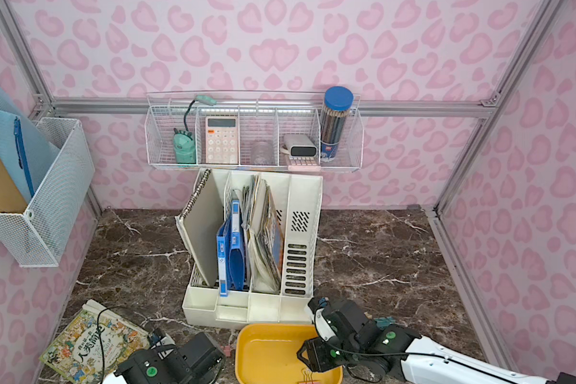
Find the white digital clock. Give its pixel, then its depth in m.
(298, 147), 0.901 m
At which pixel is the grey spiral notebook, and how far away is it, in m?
(198, 218), 0.831 m
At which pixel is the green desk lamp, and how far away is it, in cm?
(184, 145), 92.4 cm
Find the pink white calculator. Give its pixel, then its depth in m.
(221, 138), 0.968 m
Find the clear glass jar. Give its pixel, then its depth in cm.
(261, 152), 97.2 cm
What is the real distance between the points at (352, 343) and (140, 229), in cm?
80.3
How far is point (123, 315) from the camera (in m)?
0.98
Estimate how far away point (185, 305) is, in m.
0.90
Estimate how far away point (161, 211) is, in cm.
123.4
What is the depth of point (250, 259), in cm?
90.6
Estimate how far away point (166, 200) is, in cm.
123.9
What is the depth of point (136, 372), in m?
0.53
